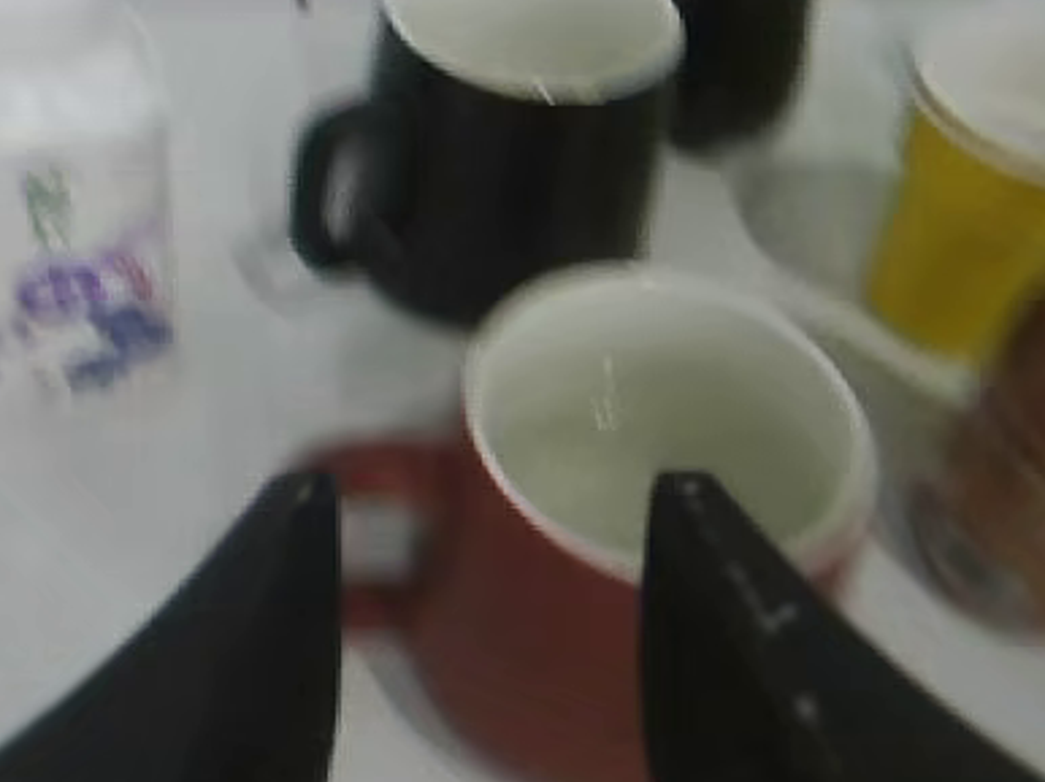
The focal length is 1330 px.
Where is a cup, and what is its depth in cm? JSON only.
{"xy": [494, 163], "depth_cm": 33.8}
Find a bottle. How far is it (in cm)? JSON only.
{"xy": [31, 106], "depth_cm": 28.1}
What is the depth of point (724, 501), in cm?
11.0
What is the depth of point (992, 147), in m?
0.34
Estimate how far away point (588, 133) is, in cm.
33.5
